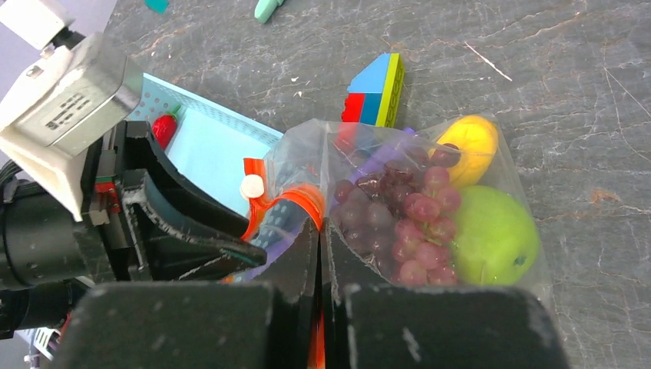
<question>Checking: how far is the point at (363, 266) from my camera right now?</question>
<answer>3.6 in</answer>
<question>Can you tell how far the point at (123, 136) is from the camera?</question>
<answer>7.2 in</answer>
<question>For the log: distance between the point at (395, 83) and the point at (80, 129)?</question>
<answer>11.5 in</answer>
<question>Estimate the distance from the camera to the point at (80, 129).</question>
<answer>5.4 in</answer>
